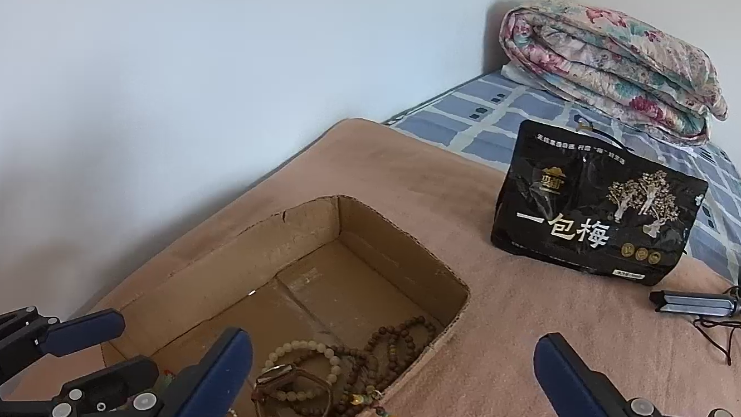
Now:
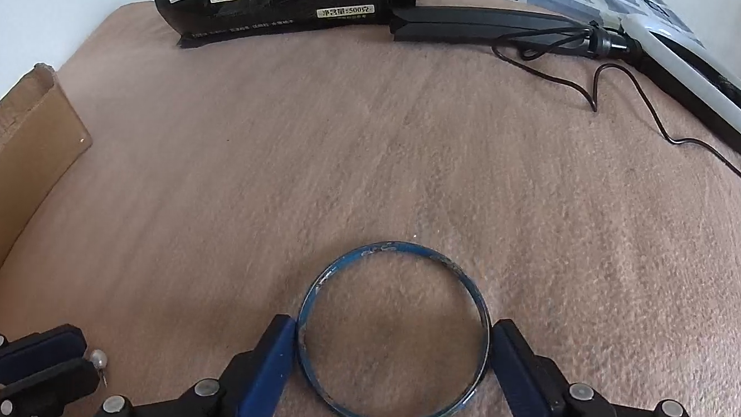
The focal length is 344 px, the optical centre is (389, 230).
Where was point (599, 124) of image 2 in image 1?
[729, 374]
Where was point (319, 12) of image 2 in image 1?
[615, 271]
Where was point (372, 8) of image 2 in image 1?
[642, 277]
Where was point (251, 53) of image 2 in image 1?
[574, 292]
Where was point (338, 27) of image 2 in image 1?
[616, 280]
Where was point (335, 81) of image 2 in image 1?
[636, 343]
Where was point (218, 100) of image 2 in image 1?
[575, 340]
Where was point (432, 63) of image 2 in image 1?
[671, 332]
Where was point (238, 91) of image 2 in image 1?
[585, 336]
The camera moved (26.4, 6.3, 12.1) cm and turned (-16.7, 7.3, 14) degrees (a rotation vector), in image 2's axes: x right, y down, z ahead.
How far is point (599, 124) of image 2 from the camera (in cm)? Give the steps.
Match in image 1: (729, 374)
Lens distortion: too large to triangulate
Depth ≈ 18.2 cm
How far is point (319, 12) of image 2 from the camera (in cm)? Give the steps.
Match in image 1: (615, 271)
Lens distortion: too large to triangulate
Depth ≈ 23.2 cm
